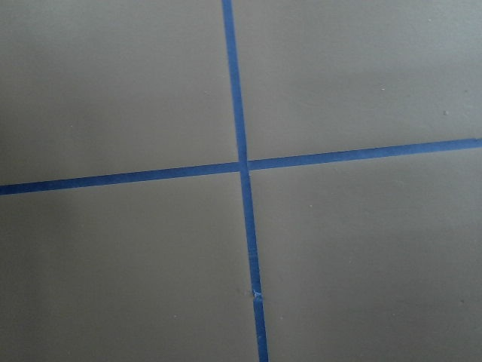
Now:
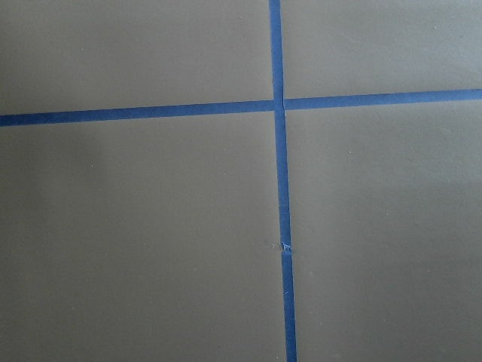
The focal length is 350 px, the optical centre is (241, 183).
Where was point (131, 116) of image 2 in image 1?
[114, 182]
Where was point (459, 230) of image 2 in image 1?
[420, 275]
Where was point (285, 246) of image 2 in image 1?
[256, 293]
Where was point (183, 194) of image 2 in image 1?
[161, 249]
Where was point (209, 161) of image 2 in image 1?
[184, 219]
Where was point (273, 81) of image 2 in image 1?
[237, 145]
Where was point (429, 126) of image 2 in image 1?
[384, 179]
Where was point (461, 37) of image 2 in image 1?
[408, 96]
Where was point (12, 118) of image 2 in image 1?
[14, 187]
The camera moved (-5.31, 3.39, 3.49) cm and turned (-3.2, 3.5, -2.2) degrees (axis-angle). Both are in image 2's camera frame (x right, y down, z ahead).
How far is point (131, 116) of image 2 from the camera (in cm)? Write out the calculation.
In image 1: (114, 182)
Lens distortion: small
Corrected for the turn = (114, 182) rotated by (3.2, -3.5, 2.2) degrees = (89, 157)
Parallax in x = 89 - 131 = -42 px
Pixels from centre = 89 - 241 = -152 px
Depth = (focal length × move right - pixels from centre × move ahead) / parallax = (350 × (-5.31) - (-152) × 3.49) / (-42) = (-1858.5 - (-530.48)) / (-42) = -1328.02 / (-42) = 31.6 cm
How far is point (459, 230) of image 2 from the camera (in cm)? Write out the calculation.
In image 1: (420, 275)
Lens distortion: small
Corrected for the turn = (420, 275) rotated by (3.2, -3.5, 2.2) degrees = (389, 258)
Parallax in x = 389 - 459 = -70 px
Pixels from centre = 389 - 241 = 148 px
Depth = (focal length × move right - pixels from centre × move ahead) / parallax = (350 × (-5.31) - 148 × 3.49) / (-70) = (-1858.5 - 516.52) / (-70) = -2375.02 / (-70) = 33.9 cm
